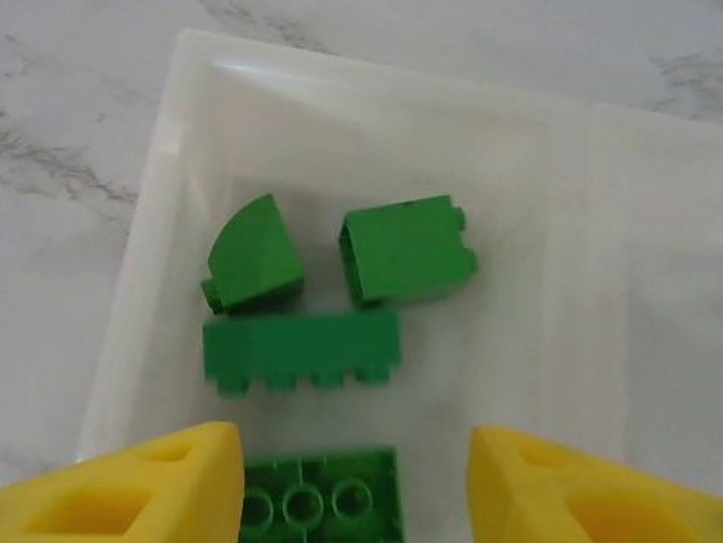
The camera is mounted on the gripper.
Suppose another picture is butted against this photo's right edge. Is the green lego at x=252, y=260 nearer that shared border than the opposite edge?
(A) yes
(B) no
B

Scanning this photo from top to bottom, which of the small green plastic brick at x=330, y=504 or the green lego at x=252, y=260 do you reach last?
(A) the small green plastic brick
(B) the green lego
A

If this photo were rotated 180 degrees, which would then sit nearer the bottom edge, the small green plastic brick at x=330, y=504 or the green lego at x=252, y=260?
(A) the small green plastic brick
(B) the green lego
B

